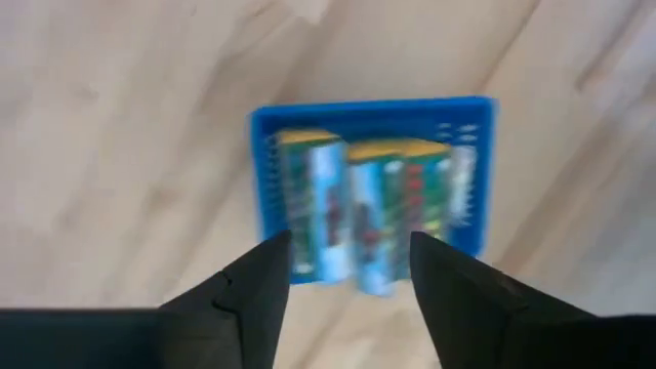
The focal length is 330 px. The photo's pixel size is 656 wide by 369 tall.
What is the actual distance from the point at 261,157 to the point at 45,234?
0.17m

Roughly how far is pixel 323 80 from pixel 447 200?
0.13 metres

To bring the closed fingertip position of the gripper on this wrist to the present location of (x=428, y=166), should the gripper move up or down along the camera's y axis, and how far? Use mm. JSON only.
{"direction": "up", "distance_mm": 28}

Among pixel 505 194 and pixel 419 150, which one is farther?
pixel 505 194

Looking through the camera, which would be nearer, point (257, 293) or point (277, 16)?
point (257, 293)

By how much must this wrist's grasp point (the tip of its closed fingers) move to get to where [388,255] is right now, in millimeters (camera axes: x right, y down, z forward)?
(21, 16, 57)

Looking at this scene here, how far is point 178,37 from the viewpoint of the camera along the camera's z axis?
0.719 ft

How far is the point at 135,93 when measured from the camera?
222mm

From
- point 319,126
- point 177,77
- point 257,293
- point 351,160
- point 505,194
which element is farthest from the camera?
point 505,194

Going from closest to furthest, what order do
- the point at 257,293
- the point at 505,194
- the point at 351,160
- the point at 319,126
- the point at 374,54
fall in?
the point at 257,293 < the point at 351,160 < the point at 319,126 < the point at 374,54 < the point at 505,194

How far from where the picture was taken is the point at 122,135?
22.7cm

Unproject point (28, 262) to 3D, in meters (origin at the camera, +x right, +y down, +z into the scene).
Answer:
(-0.212, 0.055, 0.235)

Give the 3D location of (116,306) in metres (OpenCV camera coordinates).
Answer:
(-0.163, 0.094, 0.257)

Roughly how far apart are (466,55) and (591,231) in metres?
0.23

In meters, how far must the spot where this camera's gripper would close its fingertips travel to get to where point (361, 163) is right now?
0.05

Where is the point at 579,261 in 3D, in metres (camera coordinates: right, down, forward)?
(0.262, 0.078, 0.338)

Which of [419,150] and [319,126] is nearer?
[419,150]

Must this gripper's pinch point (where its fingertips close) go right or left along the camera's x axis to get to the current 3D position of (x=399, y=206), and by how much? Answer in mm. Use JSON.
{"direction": "right", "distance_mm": 26}

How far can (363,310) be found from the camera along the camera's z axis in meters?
0.30

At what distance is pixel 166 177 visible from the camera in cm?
23.9

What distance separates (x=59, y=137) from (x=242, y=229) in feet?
0.45

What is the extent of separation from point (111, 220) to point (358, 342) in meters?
0.23

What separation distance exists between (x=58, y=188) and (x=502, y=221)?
359mm

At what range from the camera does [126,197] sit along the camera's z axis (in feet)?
0.78

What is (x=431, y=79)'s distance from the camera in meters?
0.26

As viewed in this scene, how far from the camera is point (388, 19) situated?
24.3cm

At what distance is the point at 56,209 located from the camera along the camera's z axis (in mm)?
230
